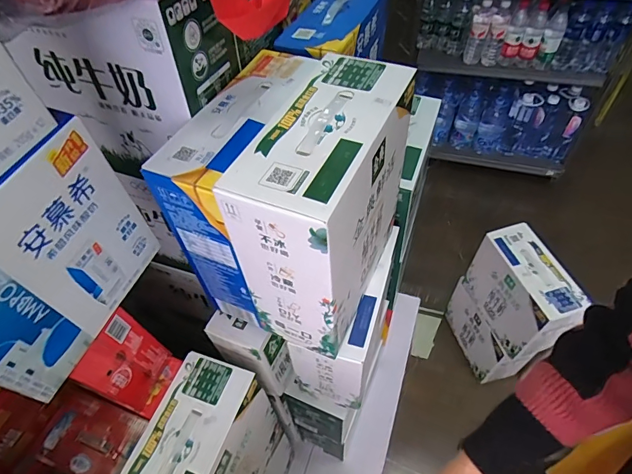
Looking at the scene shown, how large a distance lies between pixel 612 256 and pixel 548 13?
0.857m

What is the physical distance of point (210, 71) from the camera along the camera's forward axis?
49.0 centimetres

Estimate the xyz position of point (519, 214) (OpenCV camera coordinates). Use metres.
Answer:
(0.822, -0.093, 1.646)

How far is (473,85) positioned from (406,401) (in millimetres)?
1241

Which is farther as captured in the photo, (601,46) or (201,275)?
(601,46)

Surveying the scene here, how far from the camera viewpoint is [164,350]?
26.54 inches

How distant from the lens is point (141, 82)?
0.469 meters

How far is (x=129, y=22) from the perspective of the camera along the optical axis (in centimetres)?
41.3

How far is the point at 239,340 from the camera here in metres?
0.649

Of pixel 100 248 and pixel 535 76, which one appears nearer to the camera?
pixel 100 248

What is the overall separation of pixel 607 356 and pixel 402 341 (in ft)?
3.069

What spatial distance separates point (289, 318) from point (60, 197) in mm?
296

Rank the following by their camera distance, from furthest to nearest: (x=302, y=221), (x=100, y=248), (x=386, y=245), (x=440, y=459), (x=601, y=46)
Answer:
(x=601, y=46), (x=440, y=459), (x=386, y=245), (x=100, y=248), (x=302, y=221)

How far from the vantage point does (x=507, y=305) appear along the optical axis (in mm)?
1026

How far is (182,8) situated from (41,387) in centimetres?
42.9

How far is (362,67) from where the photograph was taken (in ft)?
1.617

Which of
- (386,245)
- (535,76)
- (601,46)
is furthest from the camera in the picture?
(535,76)

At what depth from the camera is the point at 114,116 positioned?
53.1 centimetres

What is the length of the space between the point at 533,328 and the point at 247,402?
69.9cm

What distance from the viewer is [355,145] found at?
41.1 cm

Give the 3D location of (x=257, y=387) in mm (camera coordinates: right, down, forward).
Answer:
(-93, 243, 653)

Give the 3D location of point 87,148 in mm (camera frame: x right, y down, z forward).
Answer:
(-227, -88, 404)

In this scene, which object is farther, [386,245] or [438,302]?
[438,302]
